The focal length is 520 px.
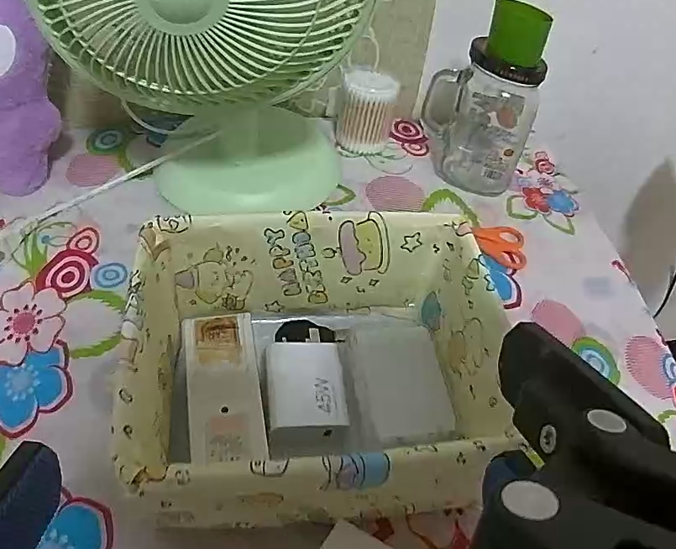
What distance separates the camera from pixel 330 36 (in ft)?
0.96

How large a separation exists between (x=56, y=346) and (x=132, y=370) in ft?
0.49

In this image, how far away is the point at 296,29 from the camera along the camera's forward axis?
27.1 centimetres

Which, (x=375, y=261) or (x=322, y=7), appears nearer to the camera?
(x=322, y=7)

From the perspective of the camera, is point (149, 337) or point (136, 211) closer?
point (149, 337)

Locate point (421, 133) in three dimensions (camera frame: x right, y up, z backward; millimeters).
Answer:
(97, 158, -561)

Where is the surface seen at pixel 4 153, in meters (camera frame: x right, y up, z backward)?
(-0.296, 0.115, -0.385)

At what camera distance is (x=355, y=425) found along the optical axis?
0.29 m

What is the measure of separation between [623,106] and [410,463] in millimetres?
650

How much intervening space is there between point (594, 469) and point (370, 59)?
1.733 ft

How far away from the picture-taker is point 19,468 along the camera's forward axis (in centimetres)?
8.5

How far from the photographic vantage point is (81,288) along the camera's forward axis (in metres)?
0.36

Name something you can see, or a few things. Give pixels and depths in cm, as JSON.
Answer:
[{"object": "frosted flat case", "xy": [400, 385], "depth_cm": 29.9}, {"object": "tall cream packet", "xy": [217, 394], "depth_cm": 28.9}]

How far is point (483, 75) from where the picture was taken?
41.9cm

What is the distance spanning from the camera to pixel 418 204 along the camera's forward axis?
470 mm

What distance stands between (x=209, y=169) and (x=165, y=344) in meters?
0.21

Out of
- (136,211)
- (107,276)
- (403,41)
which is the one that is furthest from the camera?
(403,41)

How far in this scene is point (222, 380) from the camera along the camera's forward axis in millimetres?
296
